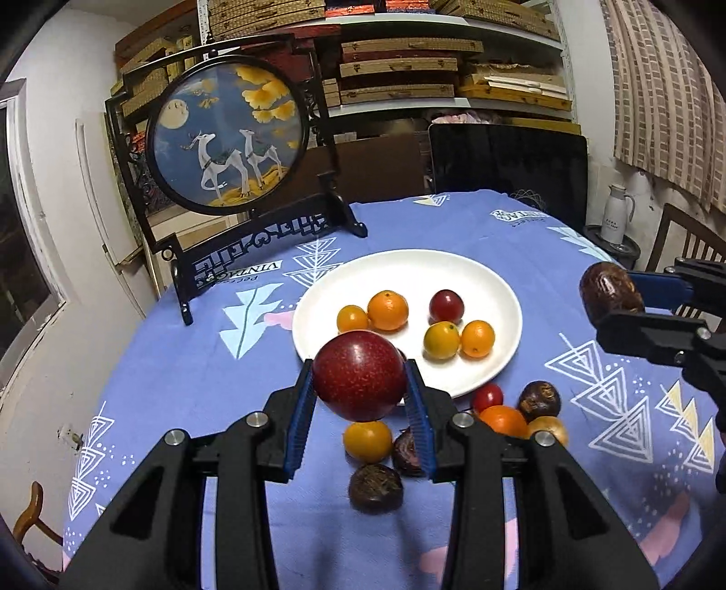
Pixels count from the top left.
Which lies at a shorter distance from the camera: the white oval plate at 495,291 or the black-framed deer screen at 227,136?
The white oval plate
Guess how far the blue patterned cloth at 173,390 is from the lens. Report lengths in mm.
282 mm
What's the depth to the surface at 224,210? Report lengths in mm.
438 mm
